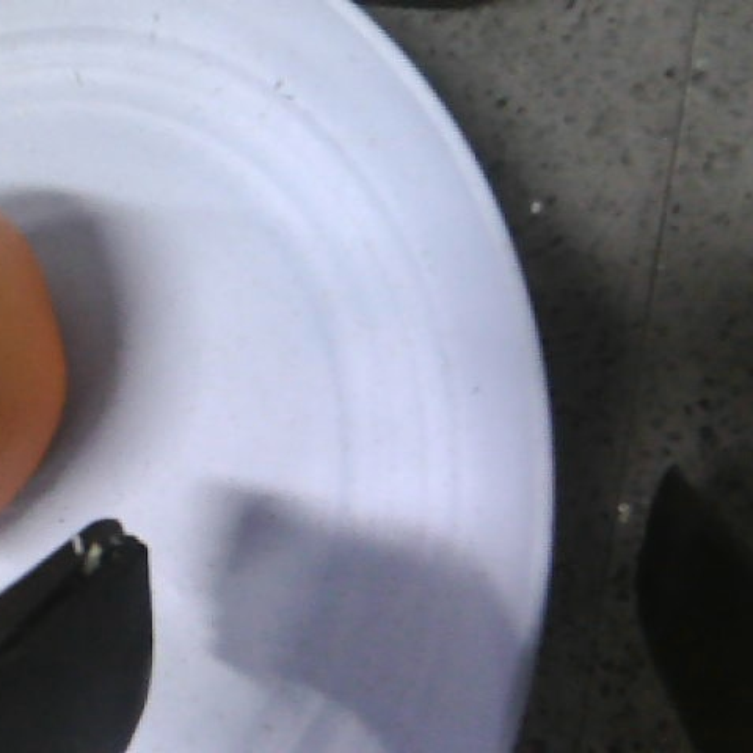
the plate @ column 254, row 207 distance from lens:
6.2 inches.
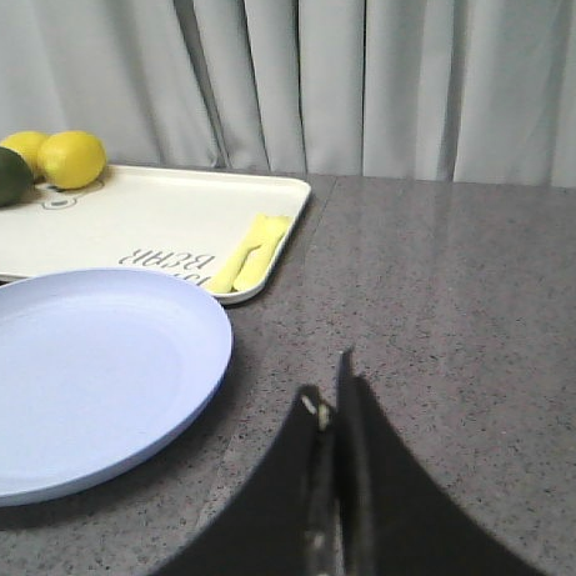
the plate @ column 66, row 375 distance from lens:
16.8 inches.
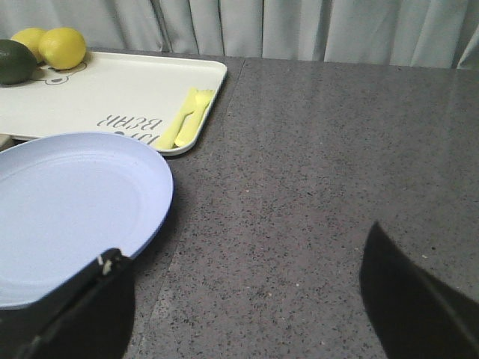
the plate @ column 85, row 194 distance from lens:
15.7 inches.
